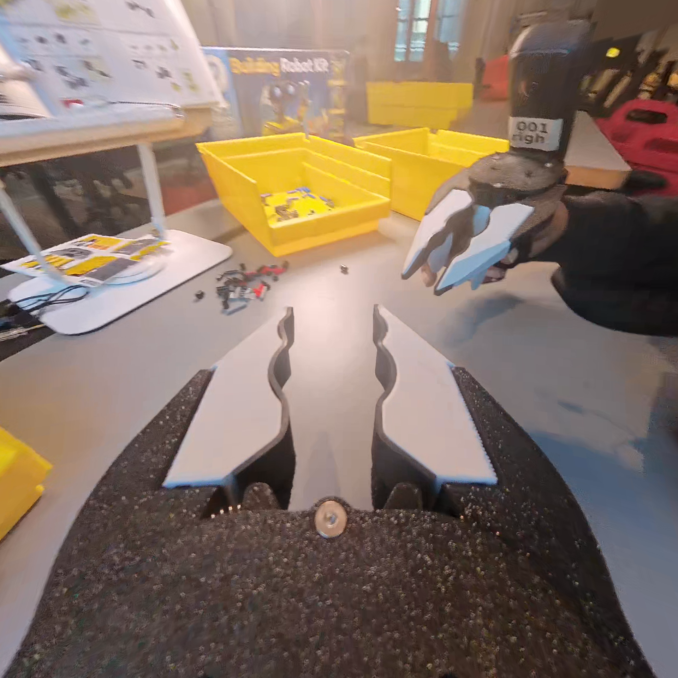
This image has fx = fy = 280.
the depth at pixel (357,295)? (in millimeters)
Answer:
346 mm.
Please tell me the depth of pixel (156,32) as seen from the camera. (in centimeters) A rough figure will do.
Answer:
30 cm.
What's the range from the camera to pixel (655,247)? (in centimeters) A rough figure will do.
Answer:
28 cm.
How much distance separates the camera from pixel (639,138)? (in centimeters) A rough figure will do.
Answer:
74 cm.
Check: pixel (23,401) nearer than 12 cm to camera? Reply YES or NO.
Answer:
NO.
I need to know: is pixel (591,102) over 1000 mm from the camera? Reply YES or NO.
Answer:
YES.
